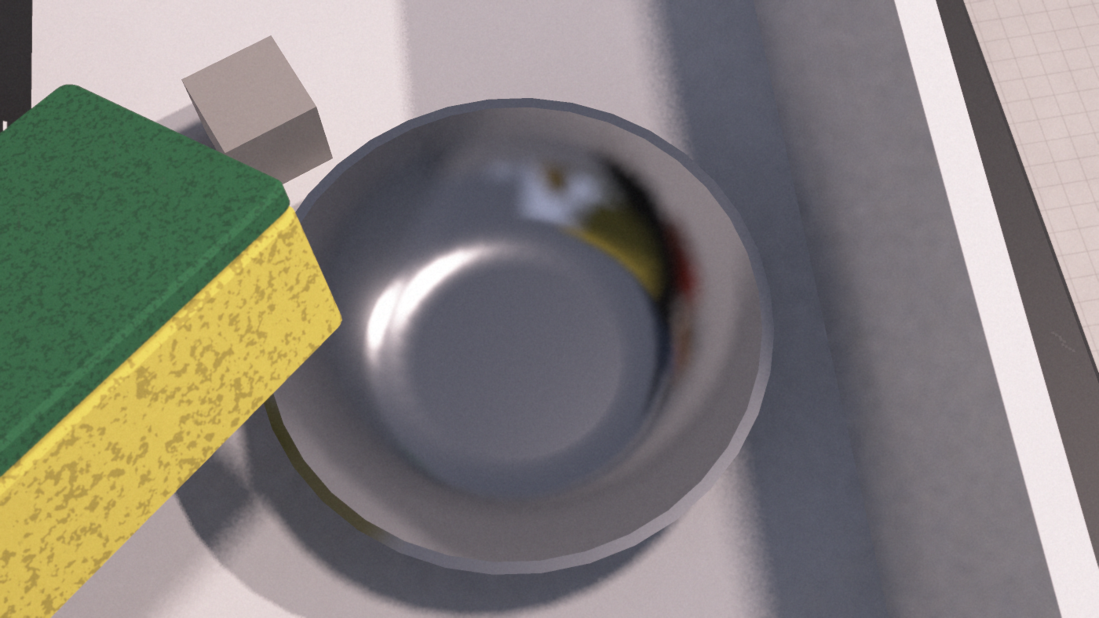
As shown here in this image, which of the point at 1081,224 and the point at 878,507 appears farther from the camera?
the point at 1081,224

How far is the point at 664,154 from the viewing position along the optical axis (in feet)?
1.21

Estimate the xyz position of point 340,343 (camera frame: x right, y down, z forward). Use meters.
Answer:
(-0.056, 0.009, 0.370)

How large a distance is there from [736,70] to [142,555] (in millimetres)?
221

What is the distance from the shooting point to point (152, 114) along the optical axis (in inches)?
16.37

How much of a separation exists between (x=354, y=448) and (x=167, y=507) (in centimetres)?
5.5

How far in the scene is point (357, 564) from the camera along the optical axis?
1.175 ft

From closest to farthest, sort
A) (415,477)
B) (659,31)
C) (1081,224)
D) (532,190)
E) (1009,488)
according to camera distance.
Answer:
(1009,488) → (415,477) → (532,190) → (659,31) → (1081,224)

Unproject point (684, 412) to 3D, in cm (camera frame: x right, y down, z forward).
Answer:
(3.5, 2.7, 36.0)

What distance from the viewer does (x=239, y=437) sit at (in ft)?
1.22

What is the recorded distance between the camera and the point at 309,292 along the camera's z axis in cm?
26.8

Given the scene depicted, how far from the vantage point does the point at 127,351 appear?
0.775 feet

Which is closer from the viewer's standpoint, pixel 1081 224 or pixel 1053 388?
pixel 1053 388

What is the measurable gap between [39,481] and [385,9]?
0.774ft

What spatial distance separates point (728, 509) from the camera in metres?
0.36

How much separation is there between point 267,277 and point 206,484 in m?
0.13

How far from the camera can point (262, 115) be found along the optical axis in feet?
1.25

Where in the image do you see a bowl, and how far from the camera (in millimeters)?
(524, 337), 379 millimeters
